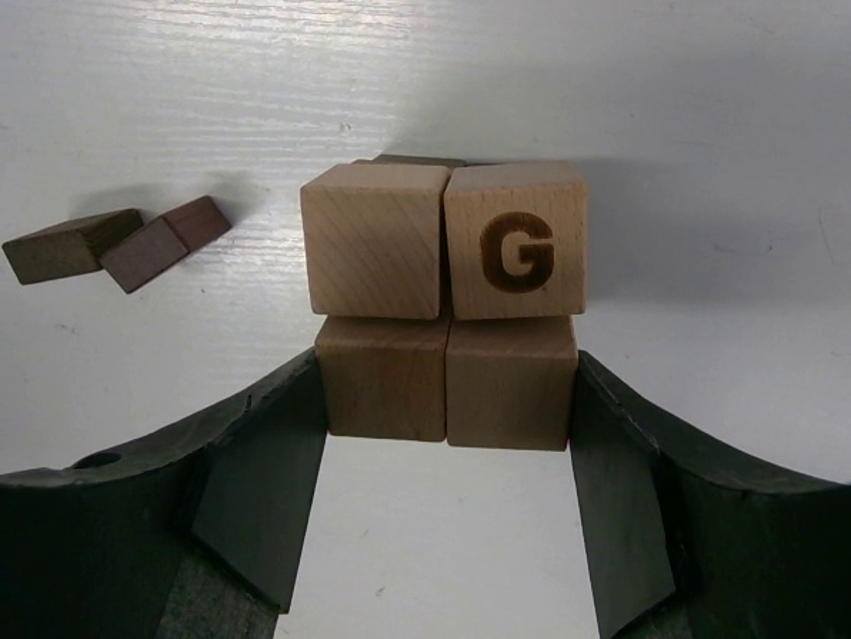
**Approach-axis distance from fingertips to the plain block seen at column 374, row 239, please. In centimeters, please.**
I'd say 0.6cm.

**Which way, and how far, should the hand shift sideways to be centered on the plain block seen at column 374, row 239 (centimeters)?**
Approximately 1.5cm to the left.

